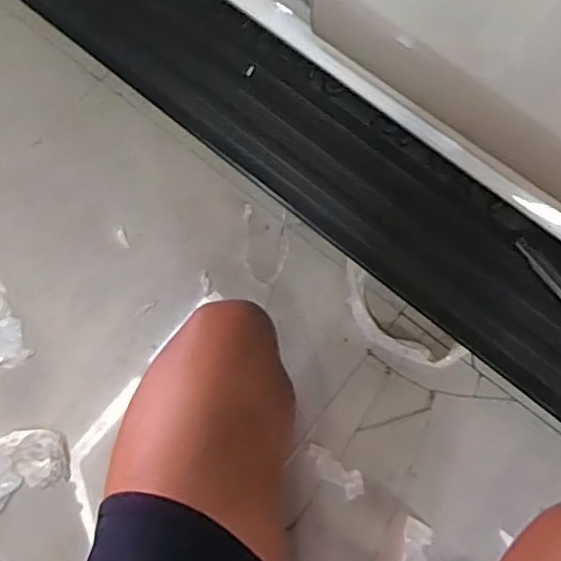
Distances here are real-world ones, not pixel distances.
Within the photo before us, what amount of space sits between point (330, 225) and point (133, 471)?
0.300 metres

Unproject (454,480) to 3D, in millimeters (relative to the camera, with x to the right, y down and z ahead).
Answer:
(235, 271, 908)

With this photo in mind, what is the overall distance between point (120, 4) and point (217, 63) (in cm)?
12.4

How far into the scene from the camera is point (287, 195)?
60.8 cm

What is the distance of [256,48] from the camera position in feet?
1.985

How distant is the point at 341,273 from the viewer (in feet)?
3.146

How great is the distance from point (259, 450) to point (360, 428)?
0.310 meters

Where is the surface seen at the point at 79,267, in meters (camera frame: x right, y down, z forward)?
(-0.299, -0.019, 0.941)

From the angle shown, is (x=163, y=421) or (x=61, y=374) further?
(x=61, y=374)

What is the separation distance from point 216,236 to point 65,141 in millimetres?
301

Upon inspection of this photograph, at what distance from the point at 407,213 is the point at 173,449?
31.4 cm

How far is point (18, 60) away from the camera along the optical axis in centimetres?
103.1

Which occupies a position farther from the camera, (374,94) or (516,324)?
(516,324)

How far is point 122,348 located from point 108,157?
0.306 m

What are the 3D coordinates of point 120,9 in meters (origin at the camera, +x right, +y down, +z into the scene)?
(-0.162, -0.273, 0.625)

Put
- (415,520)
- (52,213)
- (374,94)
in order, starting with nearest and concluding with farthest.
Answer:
(374,94), (415,520), (52,213)

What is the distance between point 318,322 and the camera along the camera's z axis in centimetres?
93.0

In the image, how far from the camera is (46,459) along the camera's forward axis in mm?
875

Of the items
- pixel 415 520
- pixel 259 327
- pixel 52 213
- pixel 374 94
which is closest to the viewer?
pixel 374 94

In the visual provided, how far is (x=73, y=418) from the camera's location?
900 mm

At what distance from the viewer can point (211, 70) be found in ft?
1.995

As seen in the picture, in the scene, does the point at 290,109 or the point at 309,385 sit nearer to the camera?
the point at 290,109

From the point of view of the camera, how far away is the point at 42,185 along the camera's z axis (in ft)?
3.261
